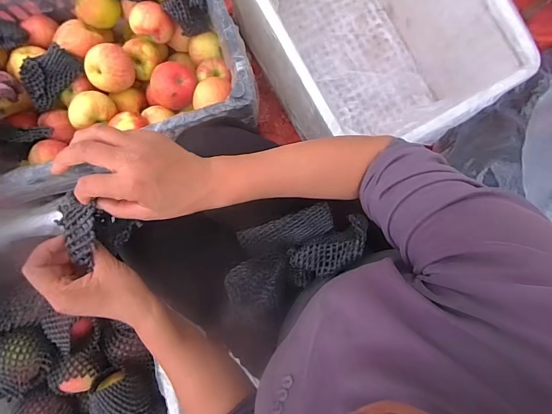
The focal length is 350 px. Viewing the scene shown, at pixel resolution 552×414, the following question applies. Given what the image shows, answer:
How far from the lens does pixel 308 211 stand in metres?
0.43

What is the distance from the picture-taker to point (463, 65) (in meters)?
0.66

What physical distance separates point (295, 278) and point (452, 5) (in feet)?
1.82

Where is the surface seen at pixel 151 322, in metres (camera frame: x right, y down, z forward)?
(-0.129, 0.119, 0.359)

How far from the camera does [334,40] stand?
2.664ft

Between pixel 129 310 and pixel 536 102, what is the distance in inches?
31.51

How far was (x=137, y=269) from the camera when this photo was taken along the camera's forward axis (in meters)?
0.42

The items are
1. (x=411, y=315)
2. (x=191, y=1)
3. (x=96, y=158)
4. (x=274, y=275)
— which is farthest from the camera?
(x=191, y=1)

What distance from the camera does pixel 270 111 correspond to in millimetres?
825

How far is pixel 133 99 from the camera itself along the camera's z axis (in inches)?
26.30

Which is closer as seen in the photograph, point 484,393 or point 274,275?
point 484,393

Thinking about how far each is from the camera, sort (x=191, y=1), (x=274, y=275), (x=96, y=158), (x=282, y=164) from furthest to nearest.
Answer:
1. (x=191, y=1)
2. (x=274, y=275)
3. (x=282, y=164)
4. (x=96, y=158)

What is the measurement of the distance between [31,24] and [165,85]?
269 millimetres

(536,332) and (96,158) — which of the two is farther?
(96,158)

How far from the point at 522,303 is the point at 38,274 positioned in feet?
1.21

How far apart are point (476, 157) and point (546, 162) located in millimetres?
135

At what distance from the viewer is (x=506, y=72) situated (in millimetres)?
590

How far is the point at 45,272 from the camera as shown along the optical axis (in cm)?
31.2

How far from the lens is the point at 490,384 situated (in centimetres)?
19.4

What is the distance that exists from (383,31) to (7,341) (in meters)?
0.94

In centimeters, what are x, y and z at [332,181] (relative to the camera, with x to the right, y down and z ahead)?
(6.3, -2.9, 38.6)

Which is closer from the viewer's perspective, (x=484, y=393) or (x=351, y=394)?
(x=484, y=393)

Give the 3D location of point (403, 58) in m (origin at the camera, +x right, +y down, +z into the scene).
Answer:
(0.301, -0.349, 0.817)
